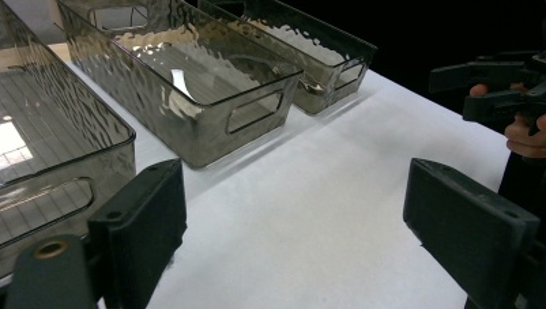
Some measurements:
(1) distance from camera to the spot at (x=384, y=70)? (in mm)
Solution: 826 millimeters.
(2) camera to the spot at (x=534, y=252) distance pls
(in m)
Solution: I'd say 0.063 meters.
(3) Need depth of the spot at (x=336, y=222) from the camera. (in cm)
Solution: It's 28.2 centimeters away.
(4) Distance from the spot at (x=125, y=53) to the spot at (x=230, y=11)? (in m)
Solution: Around 0.302 meters.
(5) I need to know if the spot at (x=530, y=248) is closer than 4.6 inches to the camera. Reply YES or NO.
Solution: YES
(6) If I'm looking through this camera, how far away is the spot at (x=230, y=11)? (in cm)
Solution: Depth: 52.8 centimeters.
